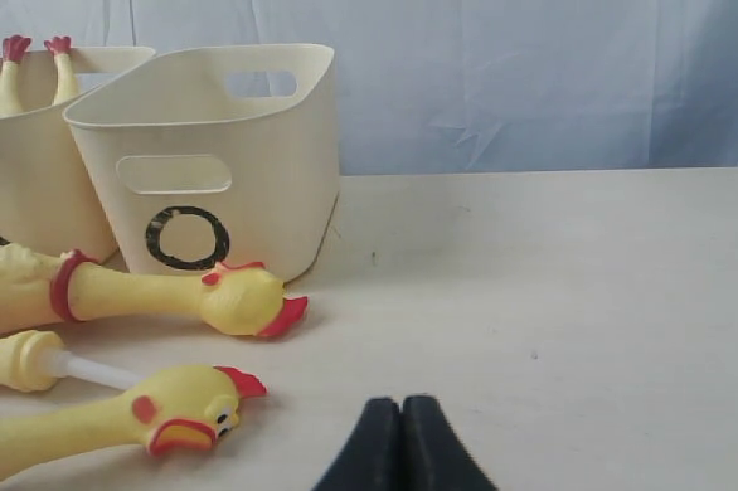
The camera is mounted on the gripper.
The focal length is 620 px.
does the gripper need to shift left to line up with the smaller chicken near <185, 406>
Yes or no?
Yes.
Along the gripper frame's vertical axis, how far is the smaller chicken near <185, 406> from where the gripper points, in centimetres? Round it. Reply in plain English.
The up/down offset of the smaller chicken near <185, 406> from the tool axis, in the end effector's frame, is 11 centimetres down.
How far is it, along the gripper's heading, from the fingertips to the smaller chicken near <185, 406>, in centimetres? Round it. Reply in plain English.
Only counting the approach direction, the smaller chicken near <185, 406> is forward of the fingertip plane by 19 centimetres.
